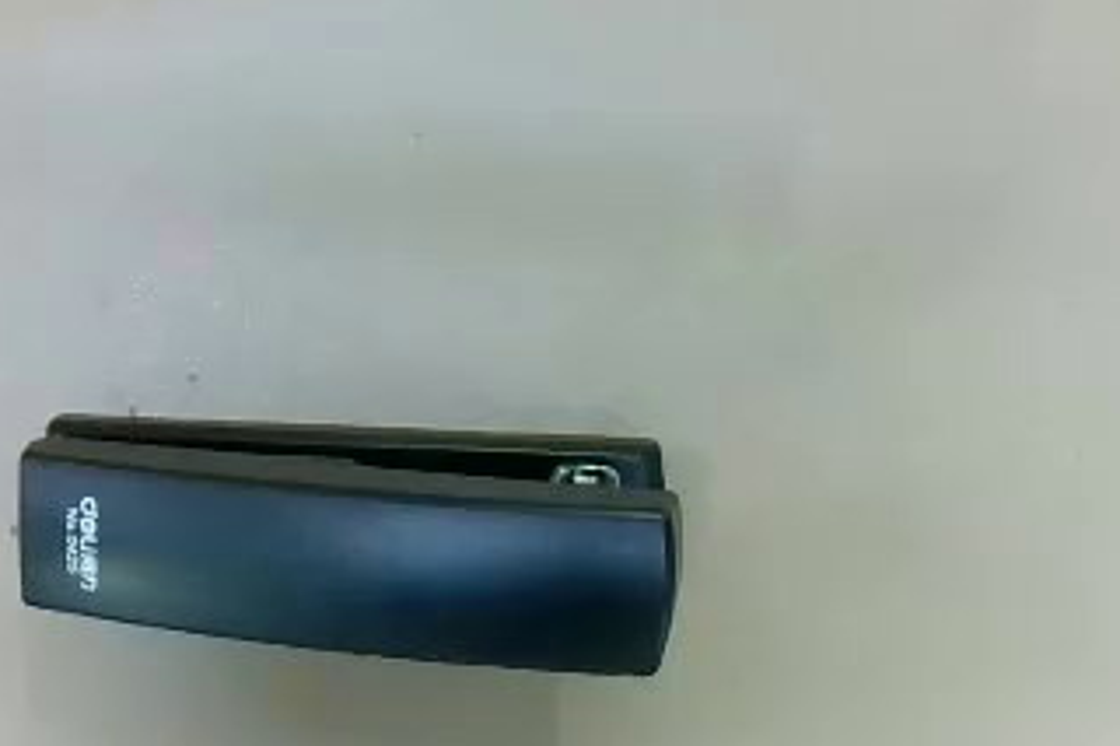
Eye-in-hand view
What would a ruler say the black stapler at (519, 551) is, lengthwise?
9.9 centimeters.

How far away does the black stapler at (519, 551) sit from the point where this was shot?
18.2 centimeters.

